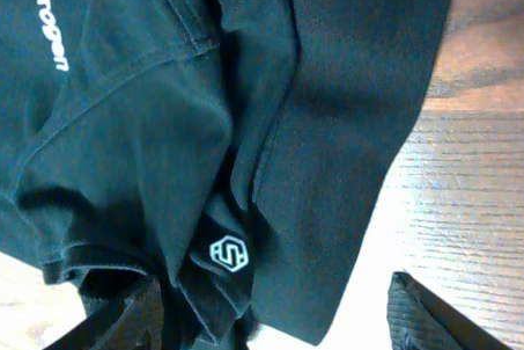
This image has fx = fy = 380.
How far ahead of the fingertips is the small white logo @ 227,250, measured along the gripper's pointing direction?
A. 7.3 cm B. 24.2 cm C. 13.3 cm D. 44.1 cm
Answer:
A.
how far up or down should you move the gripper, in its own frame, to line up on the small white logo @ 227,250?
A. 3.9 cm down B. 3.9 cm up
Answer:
A.
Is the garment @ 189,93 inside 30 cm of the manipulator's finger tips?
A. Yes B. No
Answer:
A.
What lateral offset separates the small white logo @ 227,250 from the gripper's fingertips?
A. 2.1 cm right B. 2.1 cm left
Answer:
B.
